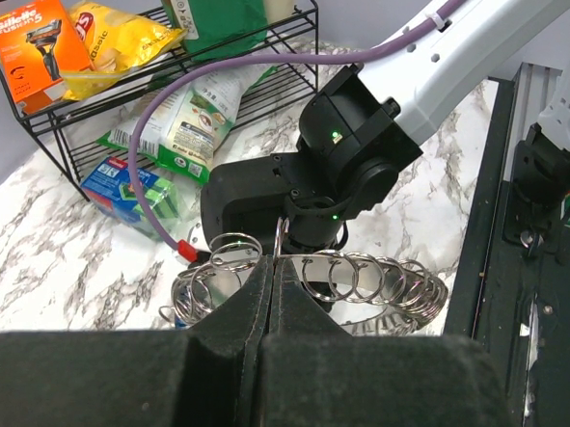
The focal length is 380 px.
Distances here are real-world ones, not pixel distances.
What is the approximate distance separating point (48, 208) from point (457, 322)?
0.613 m

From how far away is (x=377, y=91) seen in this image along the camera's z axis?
0.254 m

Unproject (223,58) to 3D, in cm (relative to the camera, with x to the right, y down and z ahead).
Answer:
(-8.9, -22.3, 54.6)

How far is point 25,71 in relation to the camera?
1.575 ft

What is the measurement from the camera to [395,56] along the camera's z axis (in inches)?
9.89

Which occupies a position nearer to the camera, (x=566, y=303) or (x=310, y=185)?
(x=310, y=185)

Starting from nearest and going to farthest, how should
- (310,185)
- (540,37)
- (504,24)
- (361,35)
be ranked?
(504,24)
(310,185)
(540,37)
(361,35)

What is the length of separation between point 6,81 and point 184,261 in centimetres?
31.3

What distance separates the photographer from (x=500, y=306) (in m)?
0.471

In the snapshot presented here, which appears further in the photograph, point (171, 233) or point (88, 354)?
point (171, 233)

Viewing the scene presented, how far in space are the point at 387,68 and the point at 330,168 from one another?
0.251 feet

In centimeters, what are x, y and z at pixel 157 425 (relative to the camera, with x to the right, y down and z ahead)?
(-1.1, 1.8, 3.1)

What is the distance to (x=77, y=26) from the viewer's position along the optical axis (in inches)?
21.40

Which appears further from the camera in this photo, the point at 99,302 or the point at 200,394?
the point at 99,302

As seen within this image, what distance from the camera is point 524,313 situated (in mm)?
462

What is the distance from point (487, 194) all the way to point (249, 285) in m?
0.554

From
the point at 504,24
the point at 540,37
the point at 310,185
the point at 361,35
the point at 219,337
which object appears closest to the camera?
the point at 219,337

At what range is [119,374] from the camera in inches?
1.23

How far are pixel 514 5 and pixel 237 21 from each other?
0.385 meters

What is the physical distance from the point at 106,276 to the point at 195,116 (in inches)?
10.15

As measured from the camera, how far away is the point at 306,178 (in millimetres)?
294

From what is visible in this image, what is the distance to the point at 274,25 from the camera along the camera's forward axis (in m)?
0.544

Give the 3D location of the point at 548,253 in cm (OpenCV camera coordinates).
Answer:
(35.9, 5.4, 50.1)
